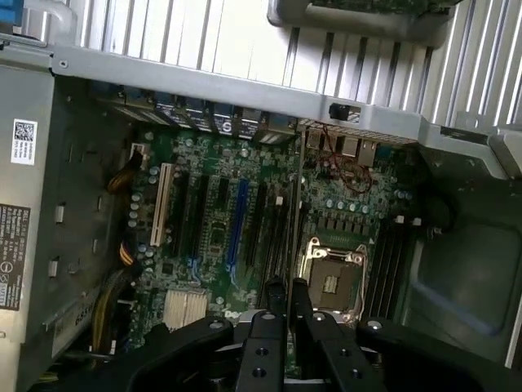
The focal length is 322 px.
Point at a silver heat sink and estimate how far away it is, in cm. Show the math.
Pixel: (185, 307)
Opposite edges: (164, 308), (207, 308)
Size in the image = 207 - 164 = 43 px
Real size ≈ 4.6 cm
Distance = focal length · real size / size in the image = 322 · 4.6 / 43 = 34.4 cm
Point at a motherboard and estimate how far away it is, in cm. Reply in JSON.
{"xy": [212, 164], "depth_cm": 34.4}
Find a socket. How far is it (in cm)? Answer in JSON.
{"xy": [333, 282], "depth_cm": 36.6}
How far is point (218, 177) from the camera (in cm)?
34.5
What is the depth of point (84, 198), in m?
0.250
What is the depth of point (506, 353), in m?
0.231
